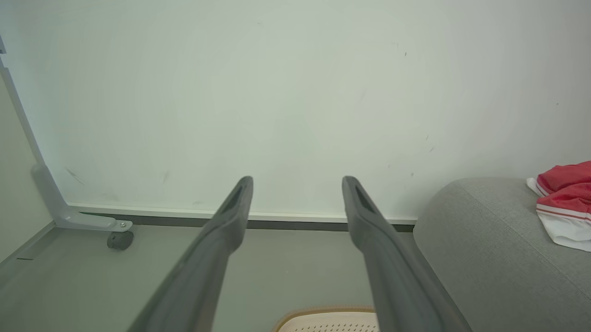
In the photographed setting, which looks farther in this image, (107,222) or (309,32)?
(107,222)

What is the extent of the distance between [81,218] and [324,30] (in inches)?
31.73

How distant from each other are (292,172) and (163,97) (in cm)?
38.5

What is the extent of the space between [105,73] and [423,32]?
0.752 metres

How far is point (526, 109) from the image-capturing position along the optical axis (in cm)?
63.4

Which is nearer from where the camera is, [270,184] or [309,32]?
[309,32]

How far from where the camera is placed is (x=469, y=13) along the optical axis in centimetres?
49.9

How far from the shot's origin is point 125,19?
44.5 cm

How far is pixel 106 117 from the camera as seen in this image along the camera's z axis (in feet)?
1.763

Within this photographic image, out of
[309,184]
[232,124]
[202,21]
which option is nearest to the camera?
[202,21]

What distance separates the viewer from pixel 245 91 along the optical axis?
0.544 meters

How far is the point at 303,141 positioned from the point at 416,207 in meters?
0.487

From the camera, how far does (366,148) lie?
653mm

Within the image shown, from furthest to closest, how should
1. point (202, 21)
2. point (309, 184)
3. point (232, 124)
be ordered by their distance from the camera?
point (309, 184) → point (232, 124) → point (202, 21)

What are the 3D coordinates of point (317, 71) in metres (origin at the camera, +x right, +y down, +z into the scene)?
(0.051, -0.253, 0.537)

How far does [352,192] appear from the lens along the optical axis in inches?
3.94

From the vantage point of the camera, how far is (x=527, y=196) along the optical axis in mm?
493

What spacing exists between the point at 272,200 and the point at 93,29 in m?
0.597

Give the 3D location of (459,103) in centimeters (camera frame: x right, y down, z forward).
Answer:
(45.5, -20.2, 61.0)

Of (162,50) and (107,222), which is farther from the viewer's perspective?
(107,222)

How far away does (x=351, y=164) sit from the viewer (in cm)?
67.4

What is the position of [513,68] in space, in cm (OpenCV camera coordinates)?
(58.7, -29.1, 57.1)

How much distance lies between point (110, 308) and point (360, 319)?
1.853 ft
